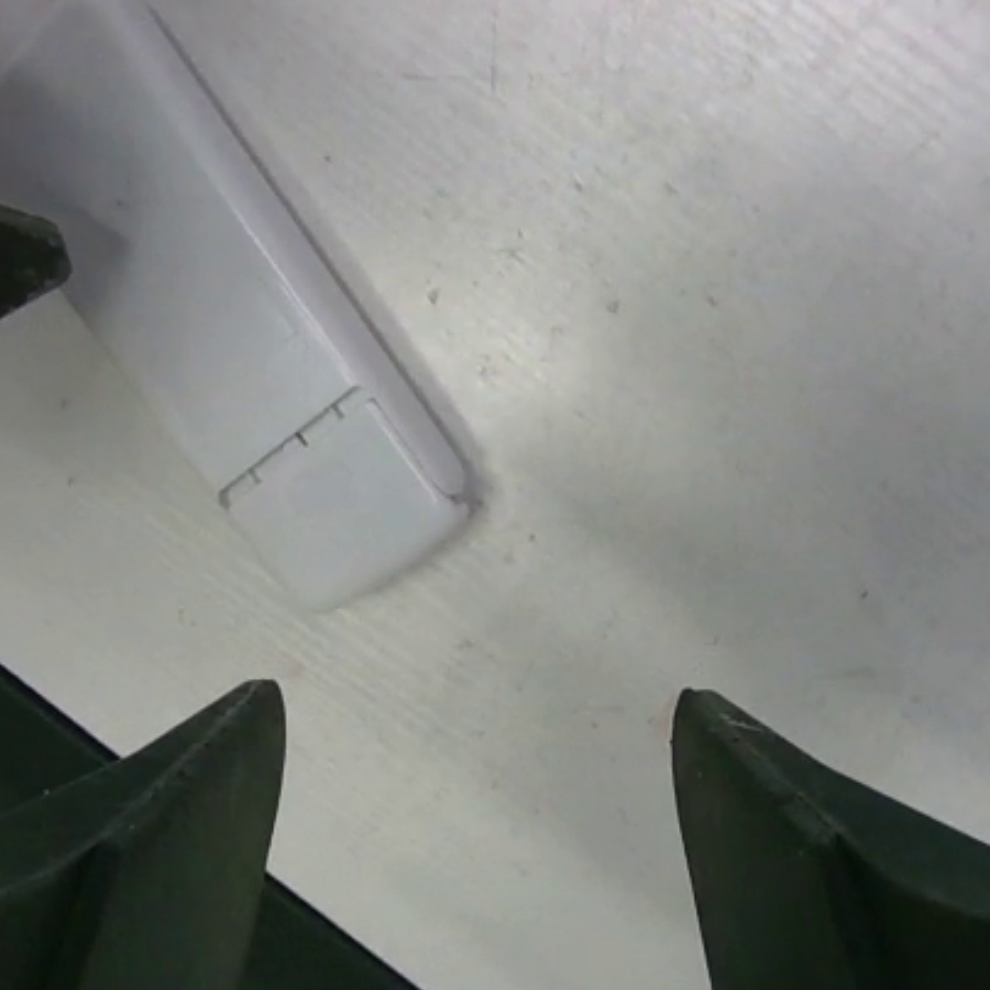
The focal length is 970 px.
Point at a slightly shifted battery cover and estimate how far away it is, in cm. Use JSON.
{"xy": [201, 287], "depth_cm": 20.6}
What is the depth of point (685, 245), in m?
0.192
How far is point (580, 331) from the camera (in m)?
0.204
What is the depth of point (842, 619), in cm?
21.0
